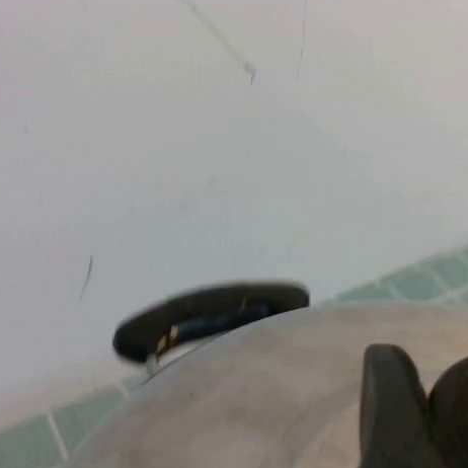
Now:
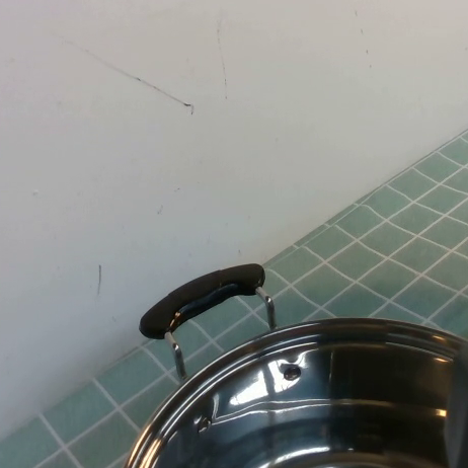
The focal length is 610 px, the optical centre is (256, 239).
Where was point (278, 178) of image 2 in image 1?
[334, 209]
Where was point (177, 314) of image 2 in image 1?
[173, 330]
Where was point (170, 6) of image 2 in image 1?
out of view
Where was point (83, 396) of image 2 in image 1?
[29, 433]
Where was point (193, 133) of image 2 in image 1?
[245, 120]
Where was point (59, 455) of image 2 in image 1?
out of view
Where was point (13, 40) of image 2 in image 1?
out of view
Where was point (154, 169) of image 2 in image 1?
[186, 153]
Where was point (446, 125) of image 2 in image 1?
out of view
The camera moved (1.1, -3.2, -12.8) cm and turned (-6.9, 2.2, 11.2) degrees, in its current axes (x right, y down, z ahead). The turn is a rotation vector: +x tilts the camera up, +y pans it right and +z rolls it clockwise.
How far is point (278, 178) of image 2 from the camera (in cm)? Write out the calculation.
Same point in image 1: (334, 209)
Lens distortion: small
Without the rotation = (334, 209) rotated by (6.9, -2.2, -11.2) degrees = (297, 123)
Shift in y = 123 - 178 = -55 px
Pixels from centre = 123 - 239 = -116 px
Depth = (focal length * move down - pixels from centre * move ahead) / shift = (610 * (-3.2) - (-116) * (-12.8)) / (-55) = (-1952 - 1484.8) / (-55) = -3436.8 / (-55) = 62.5 cm
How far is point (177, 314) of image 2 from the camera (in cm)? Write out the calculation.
Same point in image 1: (173, 330)
Lens distortion: small
Without the rotation = (173, 330) rotated by (6.9, -2.2, -11.2) degrees = (162, 273)
Shift in y = 273 - 314 = -41 px
Pixels from centre = 273 - 239 = 34 px
Depth = (focal length * move down - pixels from centre * move ahead) / shift = (610 * (-3.2) - 34 * (-12.8)) / (-41) = (-1952 - (-435.2)) / (-41) = -1516.8 / (-41) = 37.0 cm
